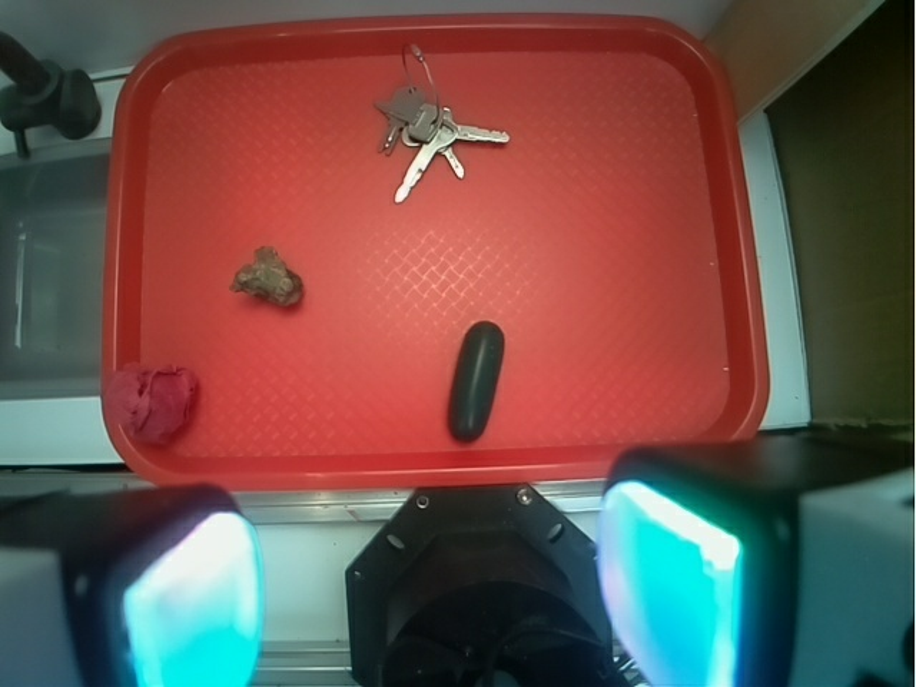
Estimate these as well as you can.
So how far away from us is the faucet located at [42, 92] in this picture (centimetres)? 28.3 centimetres
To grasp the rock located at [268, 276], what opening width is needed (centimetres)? 3.5 centimetres
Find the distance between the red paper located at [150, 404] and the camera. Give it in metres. 0.251 metres
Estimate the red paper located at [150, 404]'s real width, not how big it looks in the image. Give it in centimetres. 4.5 centimetres
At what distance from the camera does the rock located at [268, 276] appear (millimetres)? 268 millimetres
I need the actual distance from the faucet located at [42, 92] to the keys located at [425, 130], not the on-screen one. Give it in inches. 10.2 inches
